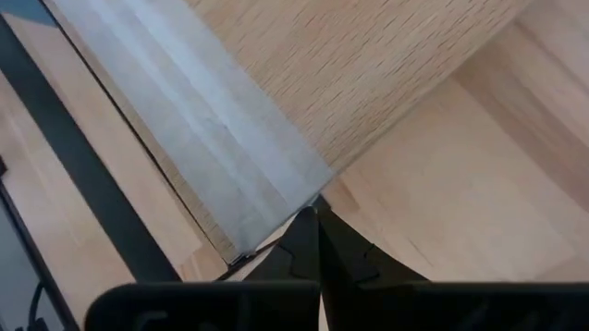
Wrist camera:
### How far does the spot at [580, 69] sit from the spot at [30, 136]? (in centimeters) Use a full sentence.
Measured in 3D, the distance from the spot at [30, 136] to the spot at [580, 69] is 52.9 centimeters.

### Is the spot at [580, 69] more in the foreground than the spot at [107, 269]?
yes

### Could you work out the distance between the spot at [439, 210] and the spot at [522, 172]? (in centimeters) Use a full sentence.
distance from the spot at [439, 210] to the spot at [522, 172] is roughly 5.8 centimeters

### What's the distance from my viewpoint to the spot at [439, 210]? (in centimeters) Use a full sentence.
The spot at [439, 210] is at a depth of 21.5 centimeters.

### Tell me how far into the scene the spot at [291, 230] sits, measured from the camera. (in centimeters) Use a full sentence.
The distance from the camera to the spot at [291, 230] is 8.4 centimeters.

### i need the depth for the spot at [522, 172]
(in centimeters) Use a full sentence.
The camera sees the spot at [522, 172] at a depth of 20.0 centimeters.

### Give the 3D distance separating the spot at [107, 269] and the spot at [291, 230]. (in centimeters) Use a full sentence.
Going straight from the spot at [107, 269] to the spot at [291, 230] covers 31.8 centimeters.

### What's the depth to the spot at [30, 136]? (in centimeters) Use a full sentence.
The spot at [30, 136] sits 35.6 centimeters from the camera.

